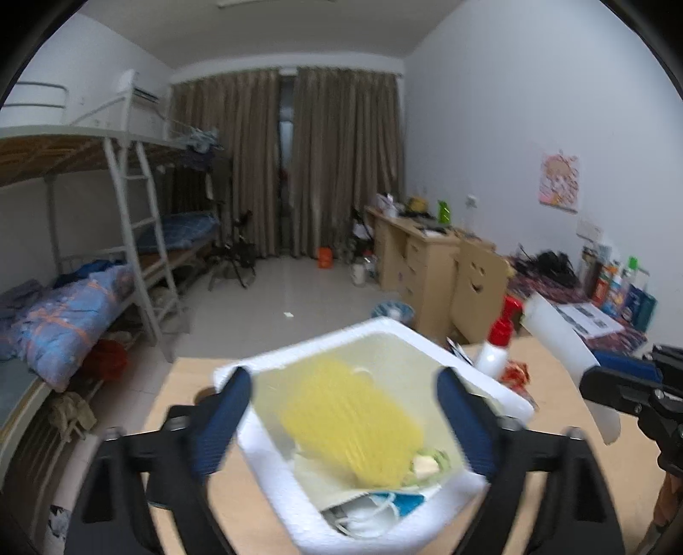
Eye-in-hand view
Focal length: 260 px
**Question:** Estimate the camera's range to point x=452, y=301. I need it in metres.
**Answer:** 1.2

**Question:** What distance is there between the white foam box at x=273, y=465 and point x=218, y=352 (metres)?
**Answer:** 1.7

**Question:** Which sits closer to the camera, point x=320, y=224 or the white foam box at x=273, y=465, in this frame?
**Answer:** white foam box at x=273, y=465

